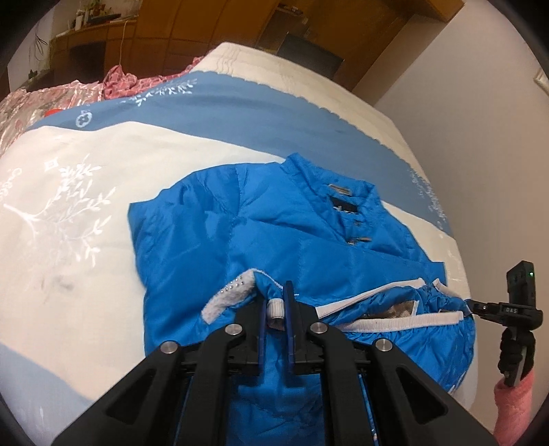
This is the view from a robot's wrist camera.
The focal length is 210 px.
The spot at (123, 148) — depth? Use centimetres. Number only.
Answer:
21.2
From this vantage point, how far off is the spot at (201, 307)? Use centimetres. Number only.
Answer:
14.0
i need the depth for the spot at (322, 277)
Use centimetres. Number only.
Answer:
19.6
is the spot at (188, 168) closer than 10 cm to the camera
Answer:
Nope
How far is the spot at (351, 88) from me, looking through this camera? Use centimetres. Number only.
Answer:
201.8
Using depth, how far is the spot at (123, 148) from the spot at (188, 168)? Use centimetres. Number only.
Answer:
10.4
